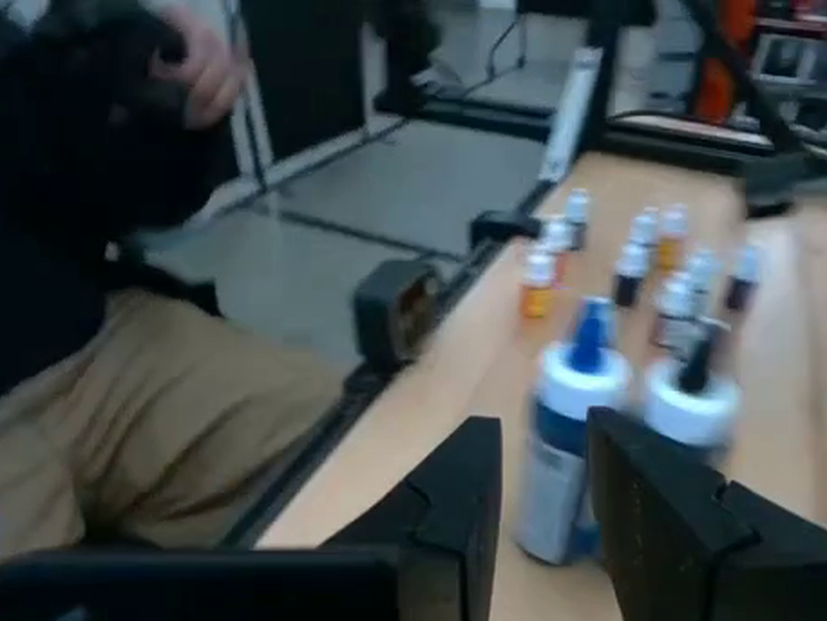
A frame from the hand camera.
<question>If something struck the white cap at (632, 268) on its left as seen in the photo, would the white cap at (632, 268) move toward the middle or the edge of the frame?</question>
<answer>The edge</answer>
<question>Taking x to grow rightward, would the offset dx = x_centre - x_object for the white cap at (632, 268) be negative or positive?</question>
<answer>Negative</answer>
<question>If a torch held at the camera lights two identical objects, which ends up lit more strongly, the blue bottle at (583, 382) or the white cap at (632, 268)?</question>
<answer>The blue bottle</answer>
<question>With 12 o'clock as straight ahead, which is closer to the direction of the blue bottle at (583, 382) for a viewer in front of the camera looking back at it: 9 o'clock or 3 o'clock?</question>
<answer>9 o'clock</answer>
